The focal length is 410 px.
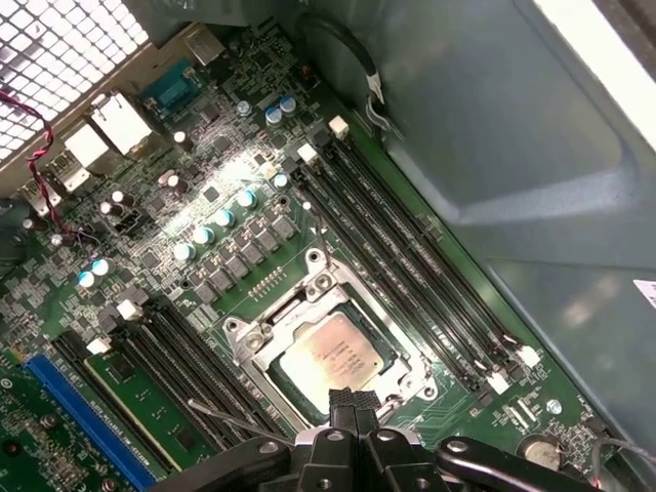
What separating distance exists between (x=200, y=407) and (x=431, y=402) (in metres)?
0.122

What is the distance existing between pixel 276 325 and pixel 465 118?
131mm

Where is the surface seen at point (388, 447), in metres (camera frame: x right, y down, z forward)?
(0.016, 0.050, 0.103)

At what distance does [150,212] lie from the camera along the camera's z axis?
0.211 meters

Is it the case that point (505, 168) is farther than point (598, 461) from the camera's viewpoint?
No

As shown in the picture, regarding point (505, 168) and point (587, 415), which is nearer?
point (505, 168)

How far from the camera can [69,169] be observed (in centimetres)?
19.3

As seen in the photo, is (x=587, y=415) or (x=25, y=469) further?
(x=587, y=415)

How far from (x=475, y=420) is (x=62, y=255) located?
237 mm

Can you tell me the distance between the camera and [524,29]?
8.9cm

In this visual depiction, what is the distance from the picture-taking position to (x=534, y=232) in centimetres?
14.5

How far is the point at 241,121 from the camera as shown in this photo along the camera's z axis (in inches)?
8.33

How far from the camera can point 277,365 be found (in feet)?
0.690

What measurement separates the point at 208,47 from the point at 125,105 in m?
0.046

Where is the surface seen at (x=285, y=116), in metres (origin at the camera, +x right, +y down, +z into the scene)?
(-0.022, -0.071, 0.211)

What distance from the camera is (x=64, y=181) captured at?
0.193 m

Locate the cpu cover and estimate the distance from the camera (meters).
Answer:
(273, 330), 0.207 meters

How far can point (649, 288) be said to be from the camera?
0.112 metres
